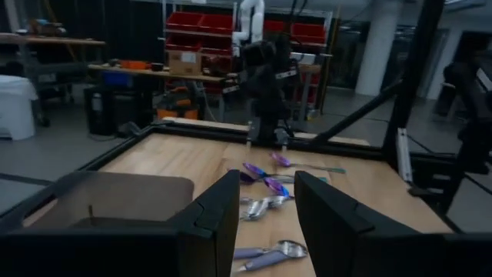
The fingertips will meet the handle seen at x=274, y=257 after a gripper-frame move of 1.1 in to the right, 8.7 in down and 7.1 in forward.
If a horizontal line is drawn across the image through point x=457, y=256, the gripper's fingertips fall above it.
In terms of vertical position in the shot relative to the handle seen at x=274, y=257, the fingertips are further up.
